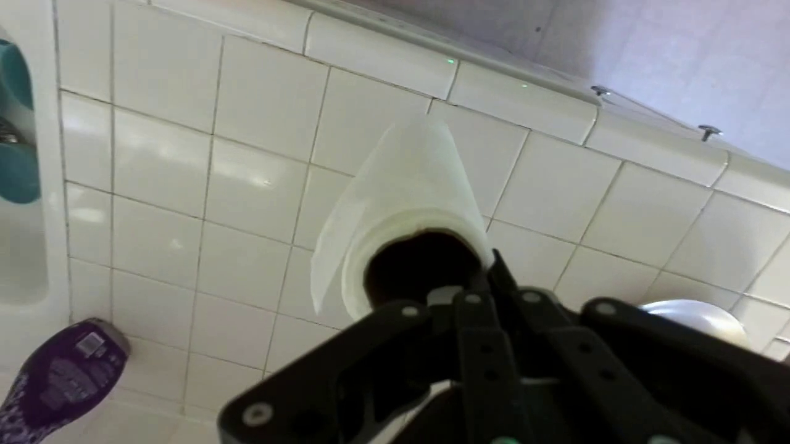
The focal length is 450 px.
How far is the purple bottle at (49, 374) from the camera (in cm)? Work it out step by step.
Actual size ≈ 9.9 cm
Edge pixels: (32, 353), (82, 414)
Size in the image = √((82 − 32)² + (414 − 353)²) = 79 px
Distance = focal length × actual size ÷ size in the image = 450 × 9.9 ÷ 79 = 56.4 cm
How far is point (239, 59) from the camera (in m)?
0.47
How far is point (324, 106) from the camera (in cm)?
49.0
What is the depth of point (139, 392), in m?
0.72
